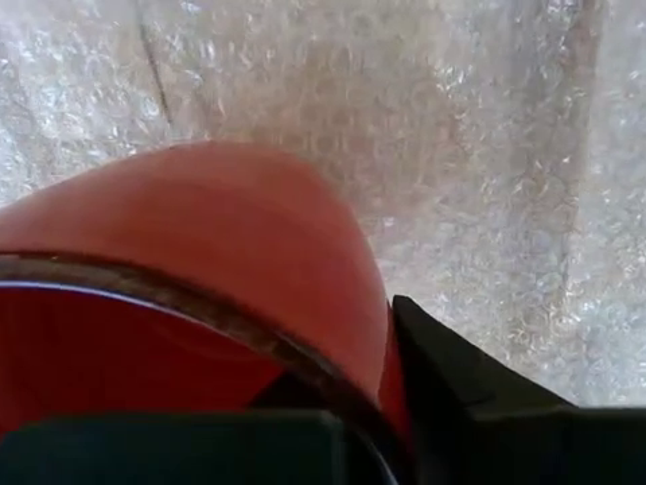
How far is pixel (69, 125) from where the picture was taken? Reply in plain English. That's 14.3 cm.
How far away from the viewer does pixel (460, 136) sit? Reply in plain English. I'd estimate 13.4 cm.
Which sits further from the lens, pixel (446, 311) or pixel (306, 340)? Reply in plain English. I think pixel (446, 311).
